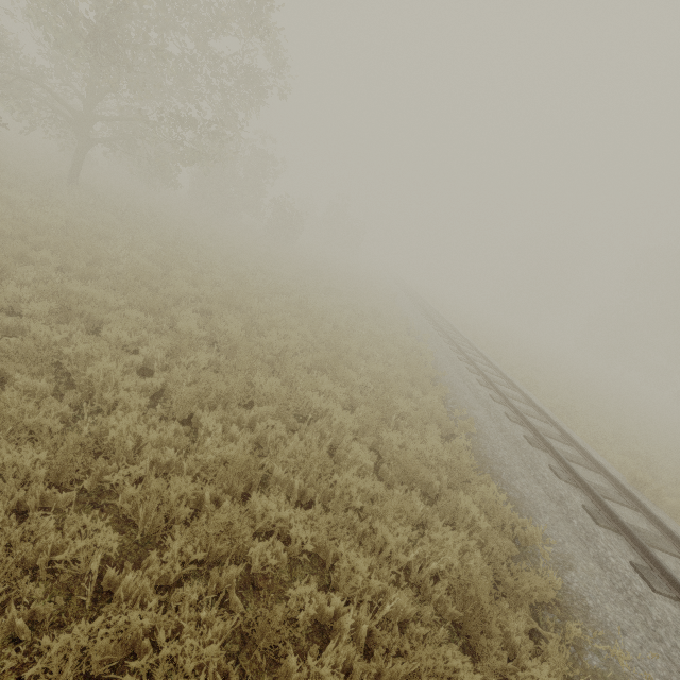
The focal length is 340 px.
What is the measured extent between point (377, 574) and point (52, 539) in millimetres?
3304

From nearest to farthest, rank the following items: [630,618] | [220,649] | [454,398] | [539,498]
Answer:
1. [220,649]
2. [630,618]
3. [539,498]
4. [454,398]

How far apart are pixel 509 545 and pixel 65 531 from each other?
5765 mm

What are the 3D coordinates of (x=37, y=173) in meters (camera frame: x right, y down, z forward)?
(-13.17, -7.24, 14.81)

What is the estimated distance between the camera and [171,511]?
3.79 meters

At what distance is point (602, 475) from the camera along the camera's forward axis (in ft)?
28.2

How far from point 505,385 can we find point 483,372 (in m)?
1.16

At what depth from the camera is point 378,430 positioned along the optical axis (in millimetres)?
6668

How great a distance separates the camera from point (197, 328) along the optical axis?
7.16m

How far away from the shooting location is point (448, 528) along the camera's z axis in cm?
475

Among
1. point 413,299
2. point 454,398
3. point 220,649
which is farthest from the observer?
point 413,299

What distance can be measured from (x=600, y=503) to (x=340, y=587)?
6.12 m

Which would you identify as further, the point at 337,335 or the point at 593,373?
the point at 593,373

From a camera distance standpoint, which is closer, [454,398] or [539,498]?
[539,498]

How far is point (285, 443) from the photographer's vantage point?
18.9 feet

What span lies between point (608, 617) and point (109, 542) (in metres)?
6.02

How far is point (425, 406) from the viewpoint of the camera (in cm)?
895

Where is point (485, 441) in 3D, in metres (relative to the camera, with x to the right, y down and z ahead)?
(3.50, 2.45, 8.20)

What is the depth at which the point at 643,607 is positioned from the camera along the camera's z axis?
4.82 metres

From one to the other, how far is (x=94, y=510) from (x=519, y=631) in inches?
200

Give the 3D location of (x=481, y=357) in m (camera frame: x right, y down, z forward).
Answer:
(7.01, 0.87, 16.81)

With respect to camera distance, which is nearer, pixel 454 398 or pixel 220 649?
pixel 220 649

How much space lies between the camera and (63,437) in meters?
3.97
